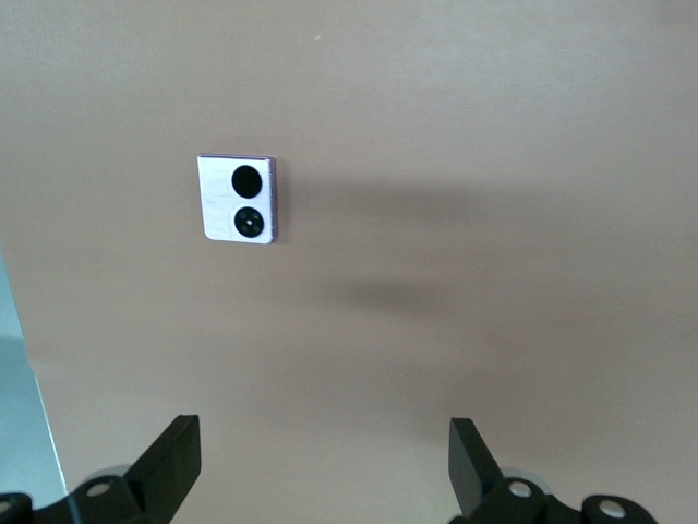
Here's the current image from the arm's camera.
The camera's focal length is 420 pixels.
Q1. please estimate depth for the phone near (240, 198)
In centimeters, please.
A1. Roughly 40.7 cm.

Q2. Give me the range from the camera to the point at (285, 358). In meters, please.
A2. Roughly 0.481 m.

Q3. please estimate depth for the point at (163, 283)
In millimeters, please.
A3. Roughly 477 mm.

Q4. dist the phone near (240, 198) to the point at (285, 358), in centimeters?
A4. Roughly 18.8 cm.

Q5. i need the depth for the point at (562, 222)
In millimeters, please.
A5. Roughly 374 mm.

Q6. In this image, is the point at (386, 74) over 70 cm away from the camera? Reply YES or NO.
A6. NO.

